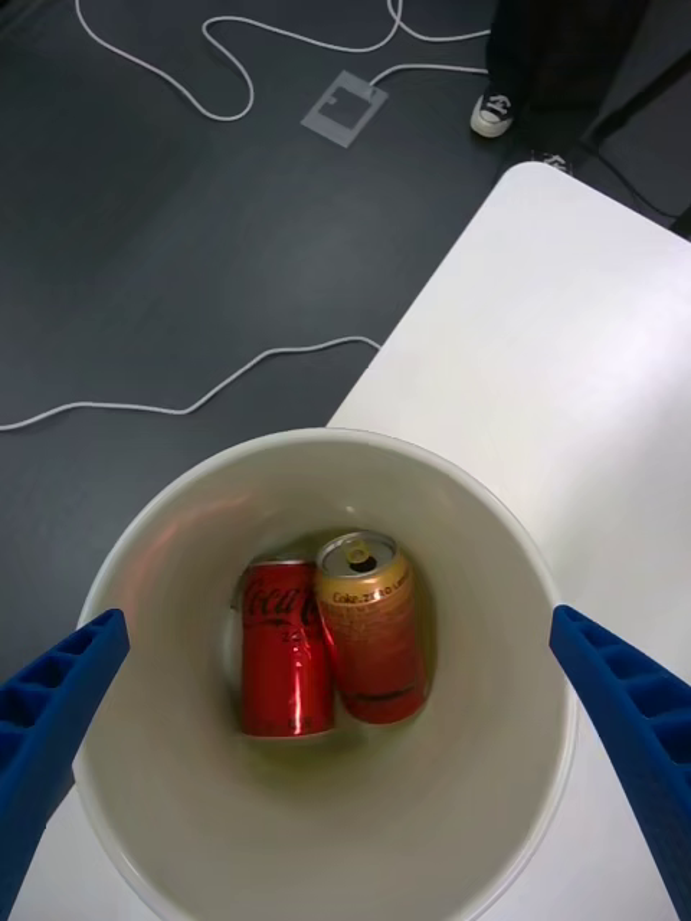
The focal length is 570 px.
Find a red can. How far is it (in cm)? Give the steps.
Location: (285, 665)
Edge pixels: (287, 559), (287, 737)
Apparent span = 737 - 559 = 178 px
Physical span: about 11.8 cm
Distance from the camera = focal length * physical span / apparent span = 570 * 11.8 / 178 = 37.8 cm
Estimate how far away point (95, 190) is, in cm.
149.1
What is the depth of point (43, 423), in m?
1.30
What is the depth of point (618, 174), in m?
1.57
